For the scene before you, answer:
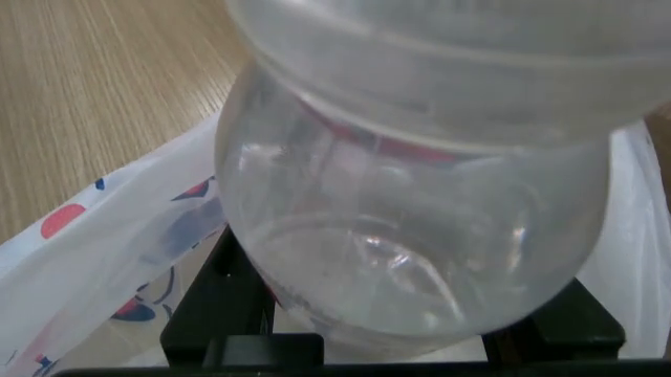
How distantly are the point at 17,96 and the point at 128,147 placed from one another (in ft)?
0.376

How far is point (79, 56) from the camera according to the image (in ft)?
0.951

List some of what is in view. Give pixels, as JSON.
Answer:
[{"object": "clear bottle", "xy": [419, 209]}]

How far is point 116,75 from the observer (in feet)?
0.908

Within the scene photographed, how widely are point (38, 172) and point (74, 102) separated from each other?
66mm

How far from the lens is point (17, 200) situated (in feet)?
0.701

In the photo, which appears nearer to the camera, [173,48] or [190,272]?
[190,272]

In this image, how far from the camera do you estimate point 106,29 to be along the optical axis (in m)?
0.310

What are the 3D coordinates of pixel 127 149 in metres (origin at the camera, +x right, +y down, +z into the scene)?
(-0.144, -0.027, 0.236)

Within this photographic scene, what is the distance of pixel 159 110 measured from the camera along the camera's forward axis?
257 millimetres

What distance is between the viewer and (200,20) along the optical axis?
32.1cm

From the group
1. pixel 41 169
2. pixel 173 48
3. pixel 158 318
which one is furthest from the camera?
pixel 173 48

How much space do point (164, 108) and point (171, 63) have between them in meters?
0.054

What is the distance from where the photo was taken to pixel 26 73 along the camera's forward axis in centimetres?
27.7

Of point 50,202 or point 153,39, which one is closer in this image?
point 50,202

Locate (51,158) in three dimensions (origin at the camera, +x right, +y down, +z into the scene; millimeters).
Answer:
(-194, -20, 232)

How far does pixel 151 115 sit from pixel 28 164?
8.4 centimetres

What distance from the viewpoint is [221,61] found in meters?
0.288
